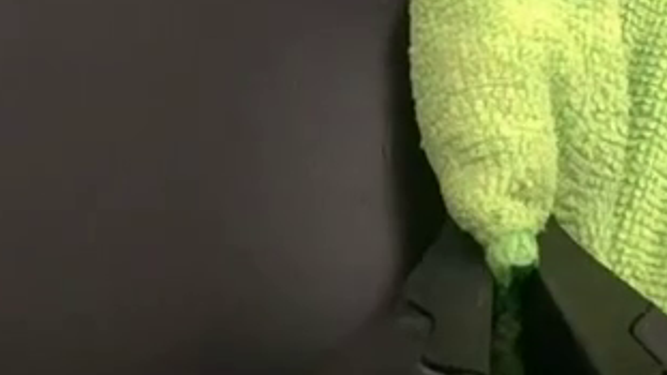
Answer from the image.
Compared with the spot at pixel (13,63), is the spot at pixel (442,333) closer to the camera? Write 1 for yes and 0 for no.
1

From the camera, how far is the spot at pixel (249,123)? [cm]
12.0 cm

Camera-to-spot at pixel (58,39) range? [cm]
12.2 cm

Checking: how far is the spot at pixel (324,198) from my camera right now? [cm]
11.7 cm

Need depth of the spot at pixel (410,241) from the camera. [cm]
11.6 cm

Distance from the spot at pixel (324,198) to the spot at pixel (13,63)? [cm]
5.5 cm

Could you estimate how far the spot at pixel (245,13) is from the camera? [cm]
12.4 cm

